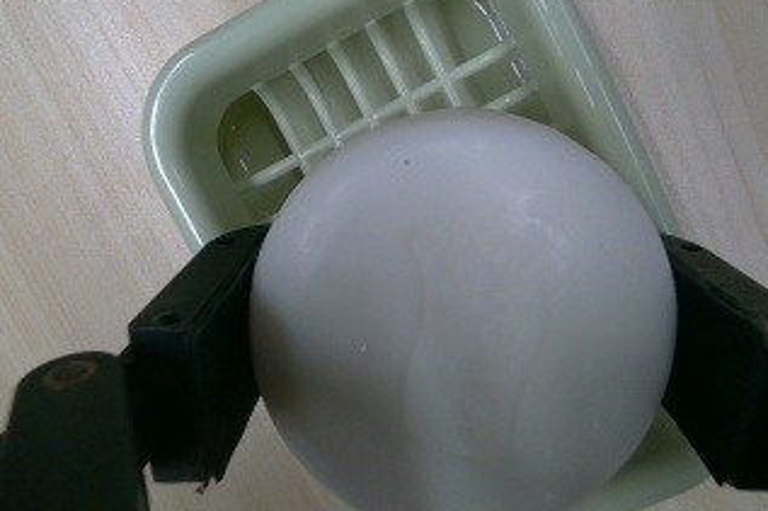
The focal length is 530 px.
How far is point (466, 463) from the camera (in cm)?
6.8
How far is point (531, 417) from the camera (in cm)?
6.6
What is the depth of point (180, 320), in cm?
6.7
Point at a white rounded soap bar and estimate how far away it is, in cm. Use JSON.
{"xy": [463, 294], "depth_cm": 6.6}
